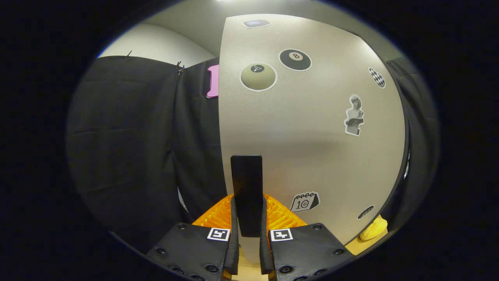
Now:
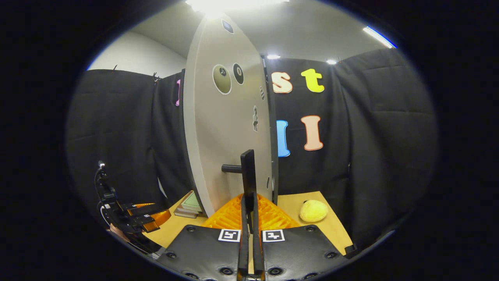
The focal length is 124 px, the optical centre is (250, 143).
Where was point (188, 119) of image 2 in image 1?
moved
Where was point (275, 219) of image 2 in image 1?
on the gripper
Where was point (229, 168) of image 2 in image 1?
moved
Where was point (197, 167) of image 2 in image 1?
moved
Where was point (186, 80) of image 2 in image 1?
moved
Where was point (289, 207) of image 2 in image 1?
hidden
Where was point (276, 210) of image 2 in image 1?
on the gripper
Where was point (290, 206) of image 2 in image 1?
hidden
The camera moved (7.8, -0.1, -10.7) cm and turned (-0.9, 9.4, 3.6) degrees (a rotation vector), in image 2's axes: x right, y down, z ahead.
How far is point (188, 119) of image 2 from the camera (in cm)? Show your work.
Same point in image 1: it moved, so can't triangulate
Depth by eye ≈ 9.5 cm
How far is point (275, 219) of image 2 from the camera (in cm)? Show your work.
Same point in image 1: it moves with the camera, so can't triangulate
Depth by eye ≈ 7.9 cm
